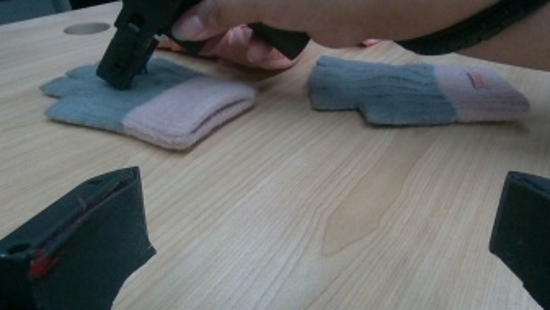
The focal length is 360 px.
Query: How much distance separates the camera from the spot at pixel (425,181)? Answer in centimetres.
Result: It's 20.0 cm away.
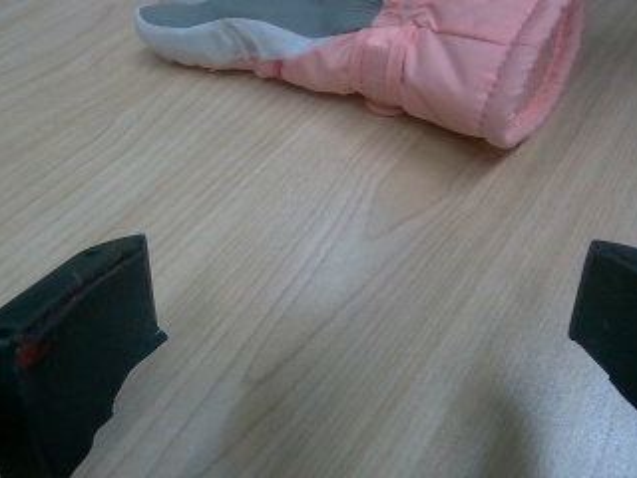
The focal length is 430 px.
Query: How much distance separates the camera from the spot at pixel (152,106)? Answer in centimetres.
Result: It's 19.8 cm away.
